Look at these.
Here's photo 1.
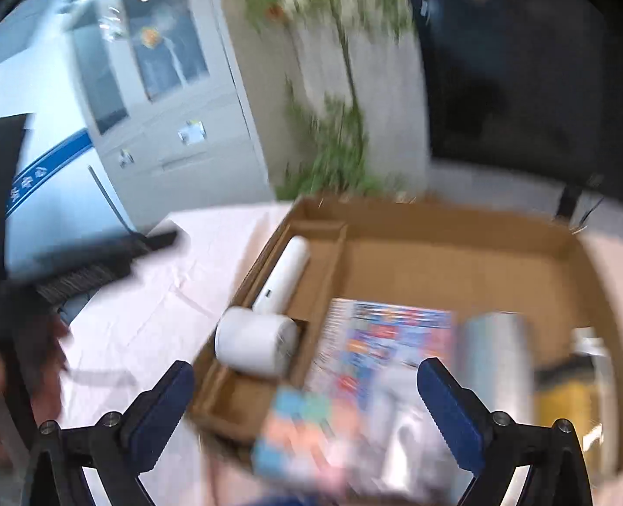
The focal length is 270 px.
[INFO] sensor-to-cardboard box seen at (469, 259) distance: 0.29 meters
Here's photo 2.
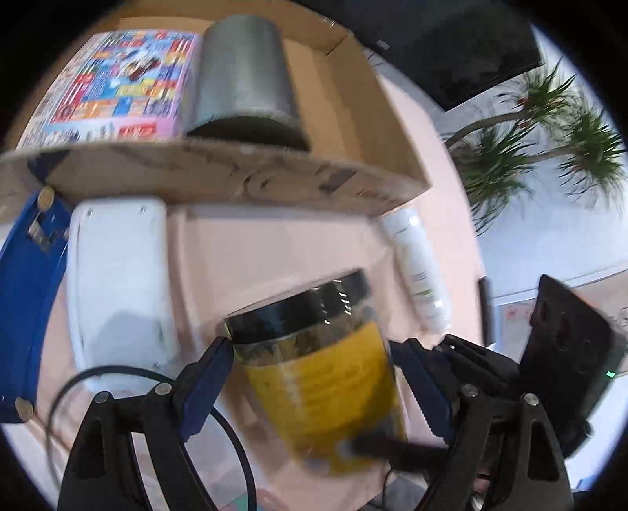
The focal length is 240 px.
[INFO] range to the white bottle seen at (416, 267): 0.27 meters
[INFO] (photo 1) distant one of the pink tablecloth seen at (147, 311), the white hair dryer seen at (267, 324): The pink tablecloth
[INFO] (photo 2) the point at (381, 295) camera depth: 0.26 meters
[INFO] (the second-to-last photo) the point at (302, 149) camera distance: 0.83 meters
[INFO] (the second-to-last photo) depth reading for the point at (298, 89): 0.76 meters
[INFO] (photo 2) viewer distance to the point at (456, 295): 0.39 meters
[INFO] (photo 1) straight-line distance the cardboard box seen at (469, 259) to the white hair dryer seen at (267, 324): 0.25 meters
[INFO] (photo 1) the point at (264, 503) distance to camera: 0.14 meters
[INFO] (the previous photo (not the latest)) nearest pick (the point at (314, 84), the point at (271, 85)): The point at (271, 85)
